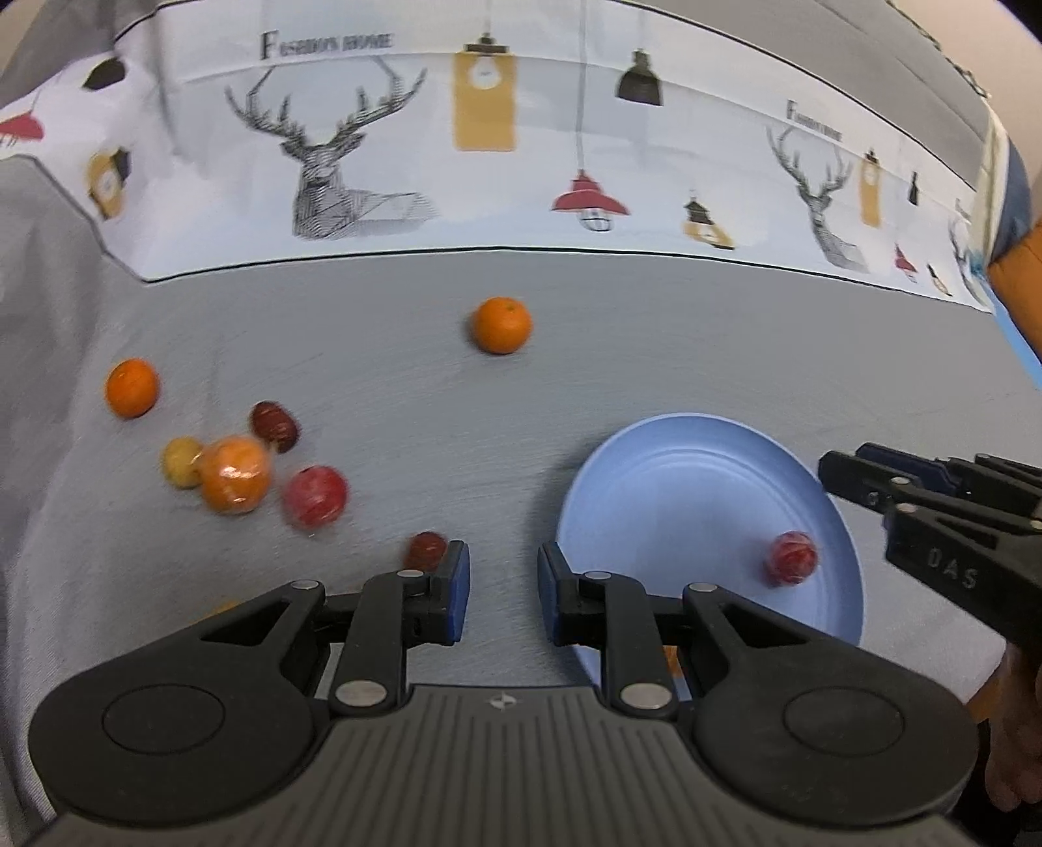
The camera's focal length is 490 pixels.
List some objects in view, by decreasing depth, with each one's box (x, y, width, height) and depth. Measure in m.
1. orange fruit: [472, 297, 61, 57], 0.307 m
2. blue plate: [557, 414, 307, 231], 0.267 m
3. brown date fruit: [250, 401, 49, 52], 0.242 m
4. red fruit: [767, 531, 52, 54], 0.233 m
5. orange fruit: [106, 358, 54, 61], 0.228 m
6. red fruit: [404, 531, 43, 41], 0.220 m
7. red fruit: [282, 466, 67, 64], 0.217 m
8. small yellow fruit: [162, 437, 42, 52], 0.213 m
9. orange fruit: [196, 435, 76, 79], 0.206 m

